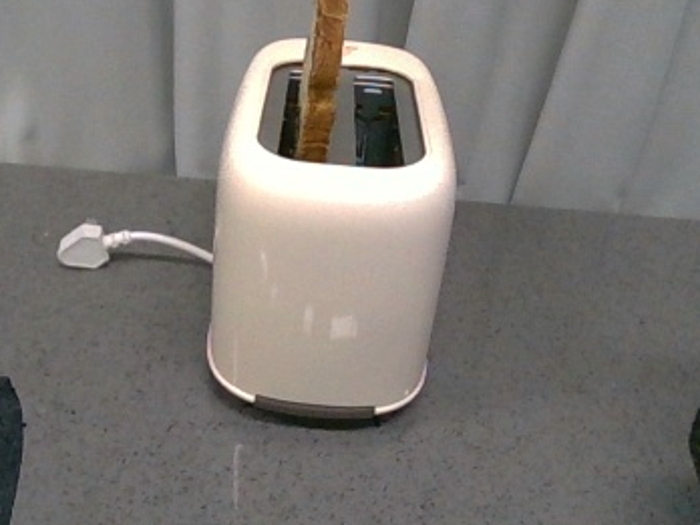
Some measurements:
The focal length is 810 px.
Depth difference? point (423, 381) vs. point (282, 242).
Options: 351 mm | 49 mm | 94 mm | 182 mm
94 mm
How much more distant from the viewpoint is point (19, 107) than point (230, 399)?
Options: 199 mm | 99 mm
199 mm
Report the depth value at point (250, 515).
Options: 236 mm | 421 mm
421 mm
What's the 3D distance point (19, 107) to point (230, 399)?
Options: 371 mm | 254 mm
371 mm
